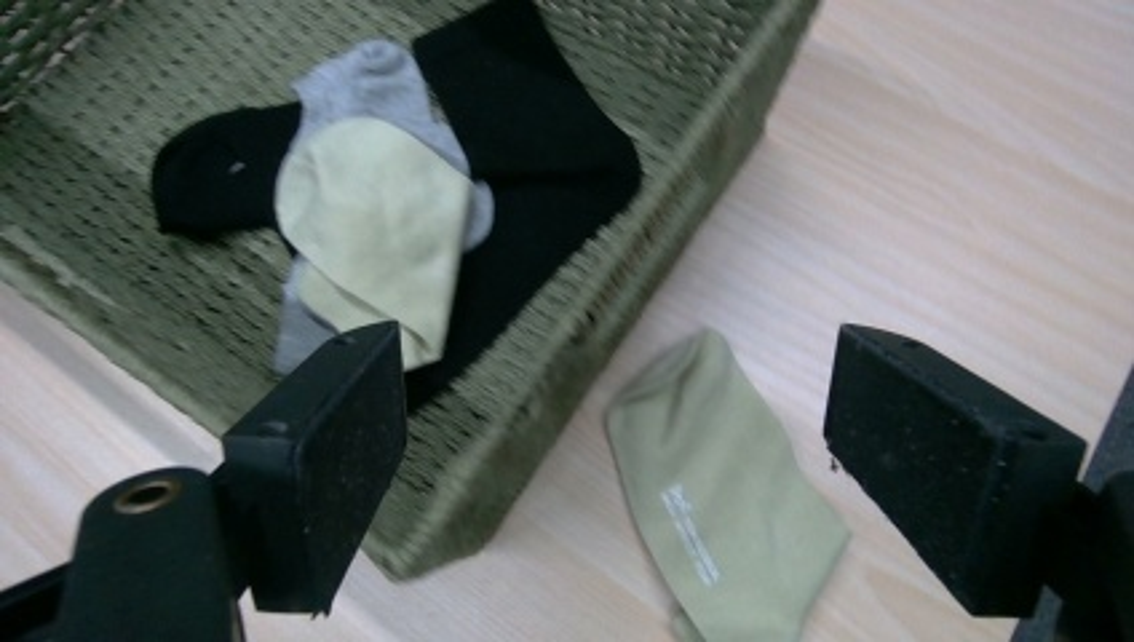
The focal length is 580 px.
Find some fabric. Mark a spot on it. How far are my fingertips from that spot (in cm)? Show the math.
Where the fingertips would meet: pixel (611, 354), depth ≈ 11.2 cm
Fabric: pixel (742, 530), depth ≈ 25.4 cm
Ahead = object depth - fingertip depth = 25.4 - 11.2 = 14.2 cm
Right of the fingertips ≈ 6.8 cm
Down from the fingertips ≈ 8.6 cm
Straight-line distance = √(ahead² + right² + down²) = √(14.2² + 6.8² + 8.6²) = 17.9 cm
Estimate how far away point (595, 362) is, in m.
0.232
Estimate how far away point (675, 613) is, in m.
0.247
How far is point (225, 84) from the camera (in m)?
0.338
